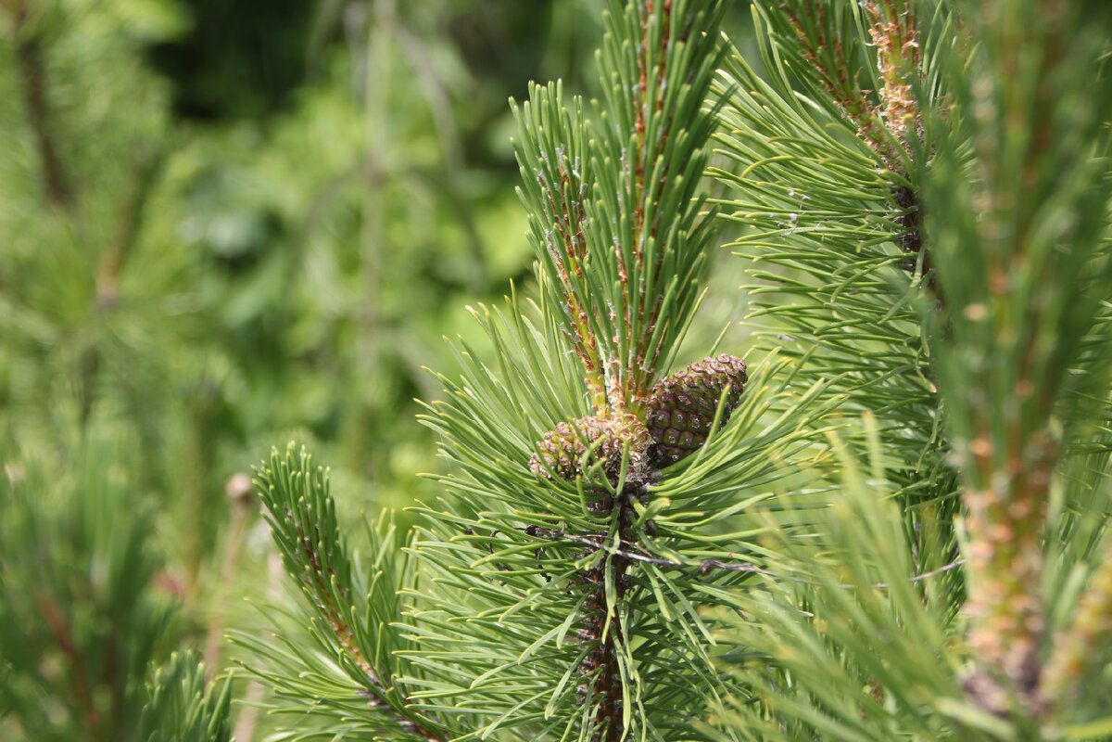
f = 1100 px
distance from camera to the immature cone at (691, 405)? In centimetres, please. Just the number. -> 26
How long is it, the immature cone at (691, 405)? In centimetres, please. Just the number. -> 3
would the immature cone at (691, 405) be more than 3.2 cm across
Return a boolean. -> false
